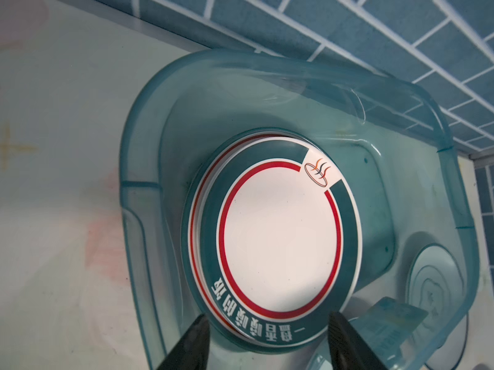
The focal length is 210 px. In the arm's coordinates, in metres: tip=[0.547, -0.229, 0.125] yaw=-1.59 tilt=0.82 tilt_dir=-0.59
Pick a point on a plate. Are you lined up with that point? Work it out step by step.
Plate: pixel (273, 244)
Going straight down, the gripper lands at: (220, 286)
Offset right in the image ≈ 0.053 m
Offset up in the image ≈ 0.029 m
Image right, in the arm's axes = (cos(yaw), sin(yaw)) = (cos(-1.59), sin(-1.59)) = (-0.019, -1.000)
Image up, in the arm's axes = (-sin(yaw), cos(yaw)) = (1.000, -0.019)
Move = offset right · image right + offset up · image up = 0.053 · (-0.019, -1.000) + 0.029 · (1.000, -0.019) = (0.028, -0.054) m
Target = tip + move = (0.547, -0.229) + (0.028, -0.054) = (0.575, -0.283) m
Distance to move = √(0.028² + (-0.054)²) = 0.061 m
Lined up (within 0.02 m)? 0.061 ≥ 0.02, so no
